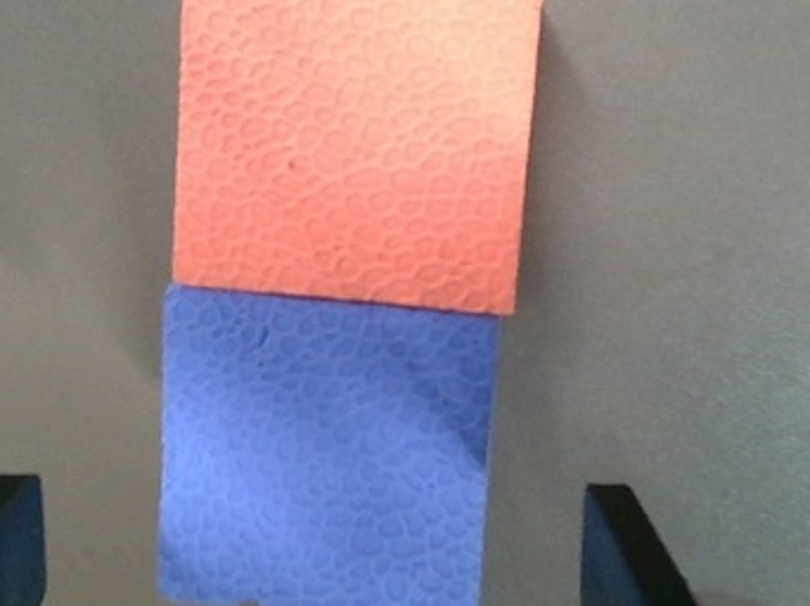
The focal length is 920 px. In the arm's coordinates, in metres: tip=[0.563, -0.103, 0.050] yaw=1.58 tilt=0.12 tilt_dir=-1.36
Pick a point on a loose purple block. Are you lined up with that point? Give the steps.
Loose purple block: at (328, 462)
Spot straight below the gripper: (314, 529)
Error right in the picture ~ 0.003 m
Error up in the picture ~ 0.014 m
Picture right, in the arm's axes = (cos(yaw), sin(yaw)) = (cos(1.58), sin(1.58)) = (-0.009, 1.000)
Picture up, in the arm's axes = (-sin(yaw), cos(yaw)) = (-1.000, -0.009)
Move = error right * picture right + error up * picture up = 0.003 * (-0.009, 1.000) + 0.014 * (-1.000, -0.009) = (-0.014, 0.003) m
Target = tip + move = (0.563, -0.103) + (-0.014, 0.003) = (0.549, -0.100) m
Distance to move = sqrt((-0.014)**2 + 0.003**2) = 0.014 m
Lined up (within 0.02 m)? 0.014 < 0.02, so yes
